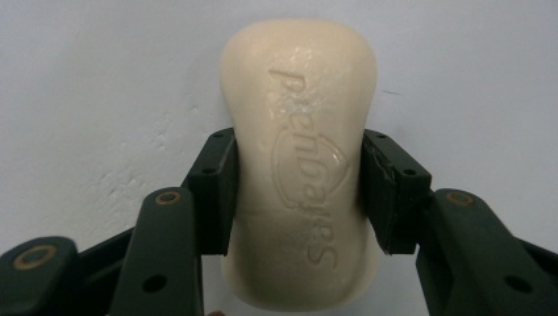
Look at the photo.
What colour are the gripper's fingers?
The gripper's fingers are black.
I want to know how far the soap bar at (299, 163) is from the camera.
8.8 cm
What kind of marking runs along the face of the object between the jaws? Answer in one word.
Lettering
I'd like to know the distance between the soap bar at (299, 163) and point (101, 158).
7.8 cm
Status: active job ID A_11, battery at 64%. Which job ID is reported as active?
Job ID A_11
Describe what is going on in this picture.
A gripper with two jaws has a cream-coloured bar of soap between them, with one jaw on each side of its narrow middle. The soap has a word shaped into its face. Behind it is a plain, pale grey surface with a few small marks.
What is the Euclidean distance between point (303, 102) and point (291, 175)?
2.3 cm
